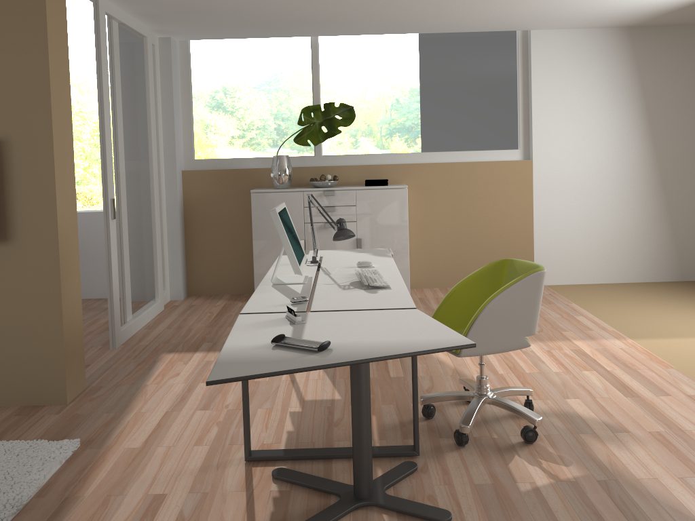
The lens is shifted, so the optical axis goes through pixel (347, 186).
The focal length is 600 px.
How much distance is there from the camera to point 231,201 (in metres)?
6.16

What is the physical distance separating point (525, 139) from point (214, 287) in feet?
11.8

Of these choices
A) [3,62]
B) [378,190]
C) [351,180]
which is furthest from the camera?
[351,180]

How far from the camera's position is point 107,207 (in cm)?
443

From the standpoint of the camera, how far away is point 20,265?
342cm

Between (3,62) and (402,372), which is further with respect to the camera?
(402,372)

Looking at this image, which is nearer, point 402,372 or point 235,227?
point 402,372

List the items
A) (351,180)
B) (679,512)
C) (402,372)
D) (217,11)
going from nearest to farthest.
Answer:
(679,512) < (402,372) < (217,11) < (351,180)

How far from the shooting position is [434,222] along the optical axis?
20.3 feet

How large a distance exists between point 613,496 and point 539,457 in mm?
375

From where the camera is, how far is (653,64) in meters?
6.11

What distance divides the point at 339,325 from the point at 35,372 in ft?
6.89

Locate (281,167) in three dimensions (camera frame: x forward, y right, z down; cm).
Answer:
(582, -64, -18)

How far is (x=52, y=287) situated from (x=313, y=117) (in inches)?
124

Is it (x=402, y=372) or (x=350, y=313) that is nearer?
(x=350, y=313)

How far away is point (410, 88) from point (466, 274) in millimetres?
2020

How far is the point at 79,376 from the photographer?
3624 millimetres

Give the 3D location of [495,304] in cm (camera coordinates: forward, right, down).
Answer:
(286, 71, 57)

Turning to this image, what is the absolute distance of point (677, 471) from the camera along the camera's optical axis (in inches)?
101

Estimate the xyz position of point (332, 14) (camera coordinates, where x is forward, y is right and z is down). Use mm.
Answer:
(5179, -132, -1493)

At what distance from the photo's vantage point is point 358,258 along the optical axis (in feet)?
13.4

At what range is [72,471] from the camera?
2701 mm

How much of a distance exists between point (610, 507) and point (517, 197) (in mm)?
4094
